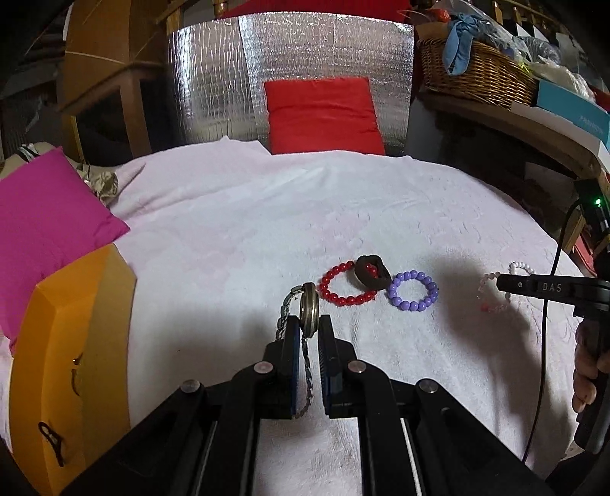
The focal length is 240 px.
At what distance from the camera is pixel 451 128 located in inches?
32.99

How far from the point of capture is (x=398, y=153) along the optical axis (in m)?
0.949

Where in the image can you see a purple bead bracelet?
(413,291)

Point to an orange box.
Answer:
[69,343]

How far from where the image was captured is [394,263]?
0.268m

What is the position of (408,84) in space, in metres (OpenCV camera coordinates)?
(0.441, -0.751, 0.704)

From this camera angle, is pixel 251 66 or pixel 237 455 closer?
pixel 237 455

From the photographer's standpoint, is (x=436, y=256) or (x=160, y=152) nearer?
(x=436, y=256)

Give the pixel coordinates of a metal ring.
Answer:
(309,309)

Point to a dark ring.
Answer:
(372,272)

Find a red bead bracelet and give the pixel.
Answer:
(345, 286)

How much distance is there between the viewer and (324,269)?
0.268 metres

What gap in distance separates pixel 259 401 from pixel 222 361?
136 mm

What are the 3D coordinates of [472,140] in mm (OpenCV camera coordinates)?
(767, -552, 753)

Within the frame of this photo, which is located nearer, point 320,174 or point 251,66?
point 320,174

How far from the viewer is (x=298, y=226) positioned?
33.3cm

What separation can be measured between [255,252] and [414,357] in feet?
0.729

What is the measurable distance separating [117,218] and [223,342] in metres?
0.419

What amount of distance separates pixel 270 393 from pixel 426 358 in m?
0.162

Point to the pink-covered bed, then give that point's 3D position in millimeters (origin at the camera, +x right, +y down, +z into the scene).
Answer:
(229, 237), at (-109, -36, 326)

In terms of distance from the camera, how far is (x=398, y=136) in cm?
88.8

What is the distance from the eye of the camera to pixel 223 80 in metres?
0.686

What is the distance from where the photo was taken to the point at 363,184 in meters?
0.450
